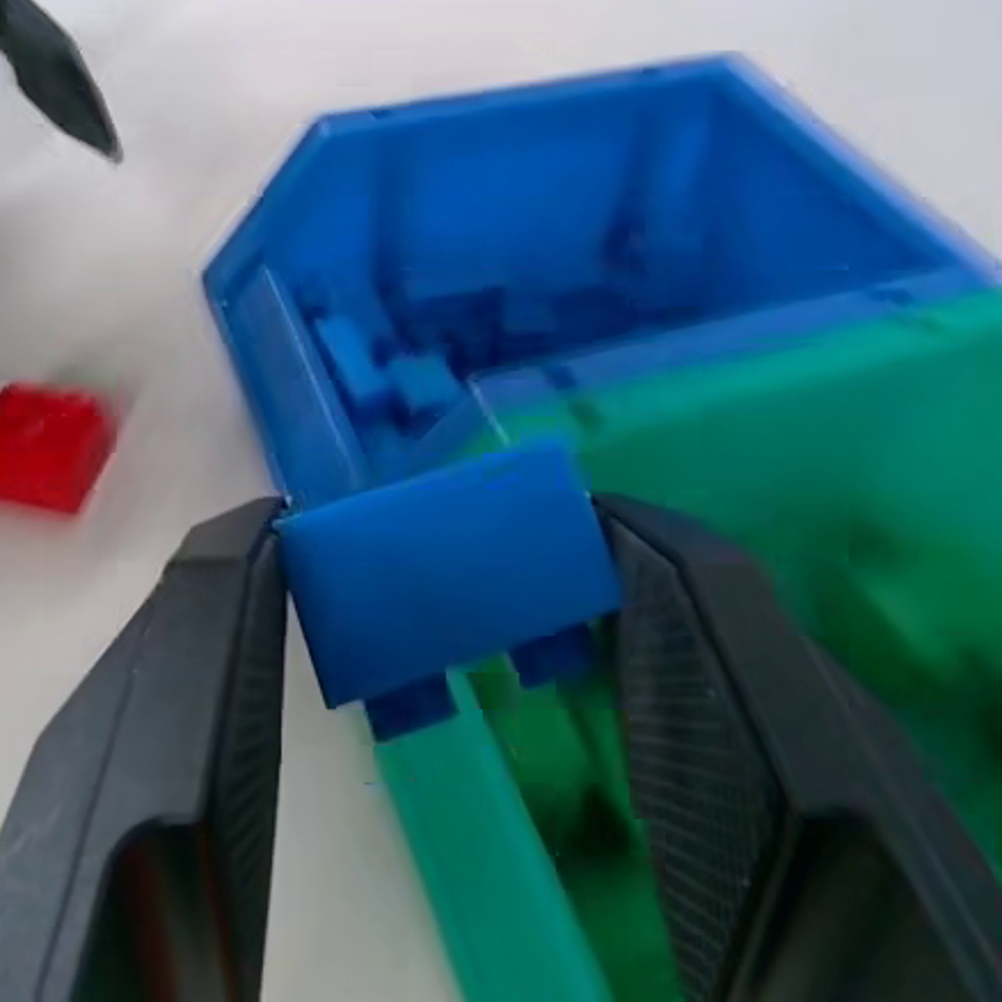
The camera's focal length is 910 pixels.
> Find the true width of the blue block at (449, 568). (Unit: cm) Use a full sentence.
Edge to edge, the blue block at (449, 568) spans 2.0cm.
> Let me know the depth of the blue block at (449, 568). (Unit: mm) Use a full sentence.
The blue block at (449, 568) lies at roughly 92mm from the camera.
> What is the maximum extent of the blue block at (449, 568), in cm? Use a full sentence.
At its longest, the blue block at (449, 568) measures roughly 3.2cm.
